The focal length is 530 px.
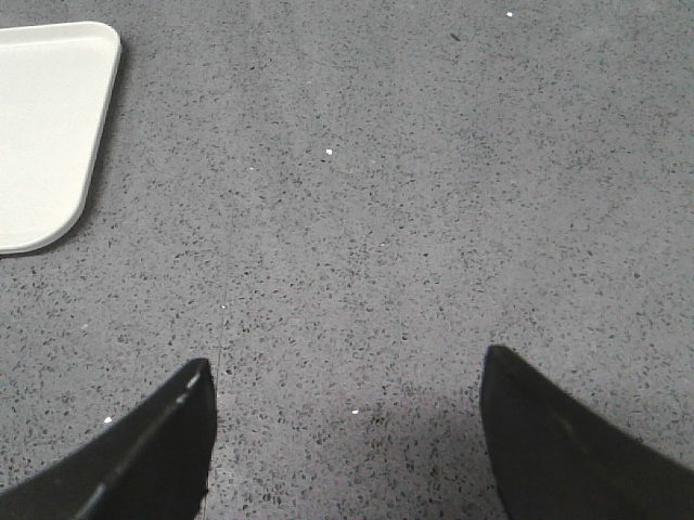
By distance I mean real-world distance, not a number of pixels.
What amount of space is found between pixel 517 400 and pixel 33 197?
1.170 ft

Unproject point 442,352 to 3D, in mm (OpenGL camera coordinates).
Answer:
(53, -56, -285)

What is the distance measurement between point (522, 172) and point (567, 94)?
0.084 meters

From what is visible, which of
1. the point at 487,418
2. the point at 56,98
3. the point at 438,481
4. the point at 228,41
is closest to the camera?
the point at 487,418

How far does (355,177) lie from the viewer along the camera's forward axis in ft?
1.162

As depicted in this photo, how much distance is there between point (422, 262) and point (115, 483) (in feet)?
0.849

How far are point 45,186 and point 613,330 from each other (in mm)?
361

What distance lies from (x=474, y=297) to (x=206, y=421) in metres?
0.222

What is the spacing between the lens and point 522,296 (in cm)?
30.1

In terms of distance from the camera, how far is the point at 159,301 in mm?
310

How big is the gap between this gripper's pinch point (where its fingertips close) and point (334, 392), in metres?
0.165

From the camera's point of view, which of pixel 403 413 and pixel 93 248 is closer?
pixel 403 413

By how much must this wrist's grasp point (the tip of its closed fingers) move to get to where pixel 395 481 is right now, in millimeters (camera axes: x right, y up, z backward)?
(21, -78, -136)

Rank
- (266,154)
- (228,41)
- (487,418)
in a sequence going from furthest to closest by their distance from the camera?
1. (228,41)
2. (266,154)
3. (487,418)

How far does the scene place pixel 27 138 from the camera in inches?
15.22

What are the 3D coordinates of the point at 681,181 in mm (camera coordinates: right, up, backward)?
(213, 42, -339)

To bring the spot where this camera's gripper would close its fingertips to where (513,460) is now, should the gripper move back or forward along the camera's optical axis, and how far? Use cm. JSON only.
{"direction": "back", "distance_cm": 1.9}

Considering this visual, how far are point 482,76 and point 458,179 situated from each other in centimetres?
10.3

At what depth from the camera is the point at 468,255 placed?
31.7cm

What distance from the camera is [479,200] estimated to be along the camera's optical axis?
33.9 cm

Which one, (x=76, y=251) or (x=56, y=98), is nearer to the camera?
(x=76, y=251)

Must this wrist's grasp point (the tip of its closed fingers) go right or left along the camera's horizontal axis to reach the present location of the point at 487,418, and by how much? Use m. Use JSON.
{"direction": "right", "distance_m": 0.027}

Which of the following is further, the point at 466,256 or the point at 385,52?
the point at 385,52

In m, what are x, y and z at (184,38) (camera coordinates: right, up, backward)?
(-0.131, 0.173, -0.444)

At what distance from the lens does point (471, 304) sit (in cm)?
30.0

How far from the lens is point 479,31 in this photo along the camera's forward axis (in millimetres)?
430

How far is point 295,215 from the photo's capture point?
0.340 metres
